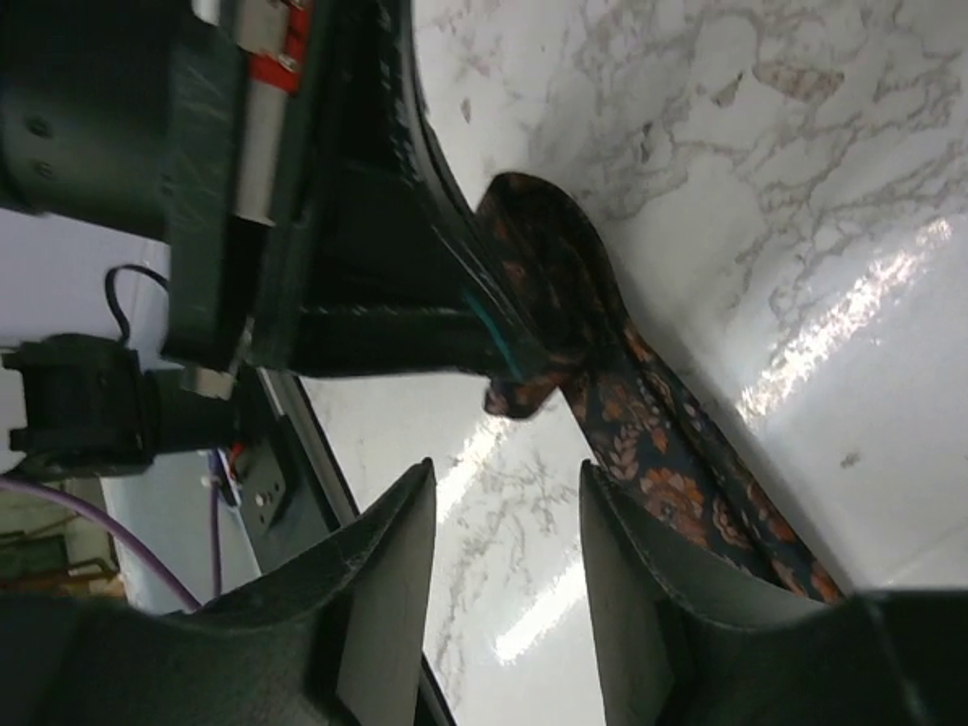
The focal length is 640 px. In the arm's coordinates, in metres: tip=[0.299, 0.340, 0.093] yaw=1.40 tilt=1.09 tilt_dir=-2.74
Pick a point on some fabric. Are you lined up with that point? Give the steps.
Fabric: pixel (651, 433)
Spot straight below the gripper: (672, 450)
Error right in the picture ≈ -0.008 m
Error up in the picture ≈ 0.005 m
Picture right, in the arm's axes = (cos(yaw), sin(yaw)) = (cos(1.40), sin(1.40)) = (0.170, 0.985)
Picture up, in the arm's axes = (-sin(yaw), cos(yaw)) = (-0.985, 0.170)
Move = error right × picture right + error up × picture up = -0.008 × (0.170, 0.985) + 0.005 × (-0.985, 0.170) = (-0.006, -0.007) m
New position = tip + move = (0.299, 0.340) + (-0.006, -0.007) = (0.293, 0.333) m
Distance to move = √((-0.006)² + (-0.007)²) = 0.009 m
Lined up (within 0.02 m)? 0.009 < 0.02, so yes
